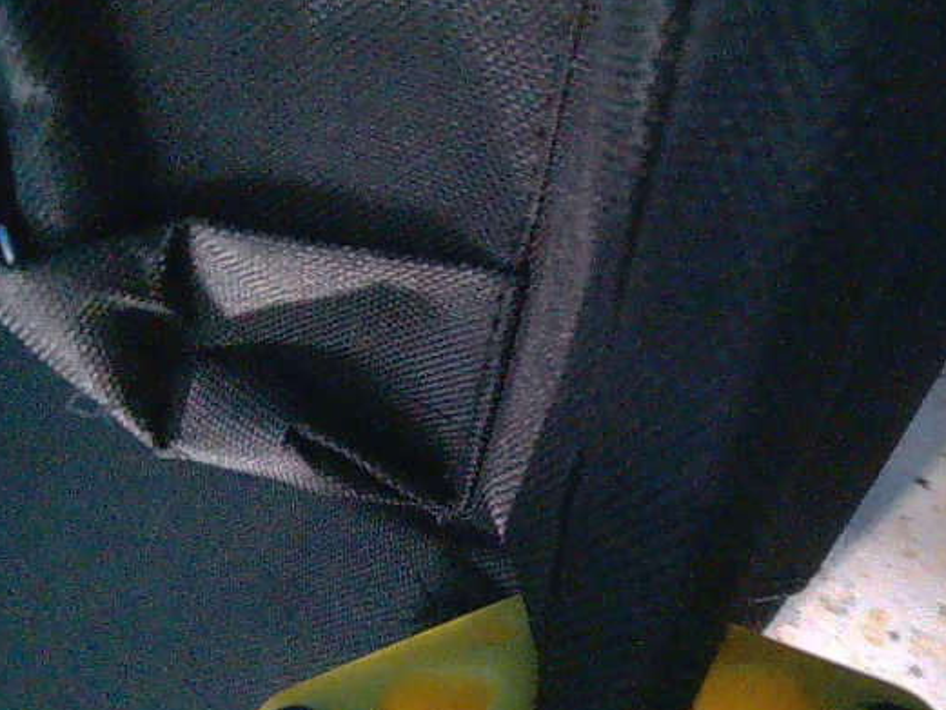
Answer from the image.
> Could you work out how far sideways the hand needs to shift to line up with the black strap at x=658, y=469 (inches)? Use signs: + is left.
-0.2
